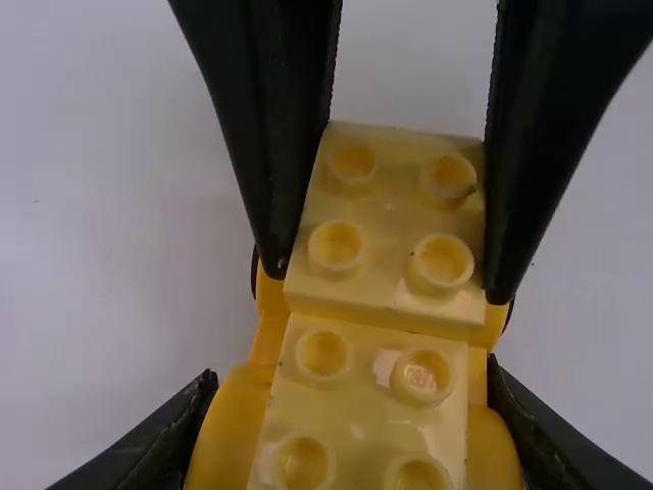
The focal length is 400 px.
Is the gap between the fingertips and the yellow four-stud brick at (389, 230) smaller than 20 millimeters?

No

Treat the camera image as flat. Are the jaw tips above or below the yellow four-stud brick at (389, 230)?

Below

